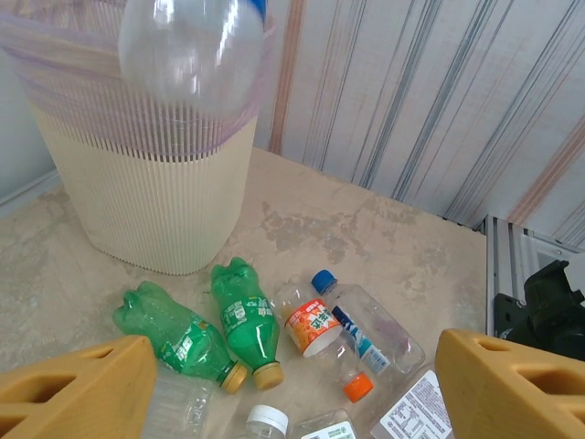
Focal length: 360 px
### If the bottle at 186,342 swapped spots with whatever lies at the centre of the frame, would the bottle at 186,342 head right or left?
right

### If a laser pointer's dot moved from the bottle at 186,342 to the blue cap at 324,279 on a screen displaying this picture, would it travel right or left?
right

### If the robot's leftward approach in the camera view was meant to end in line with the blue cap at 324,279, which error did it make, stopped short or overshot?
overshot

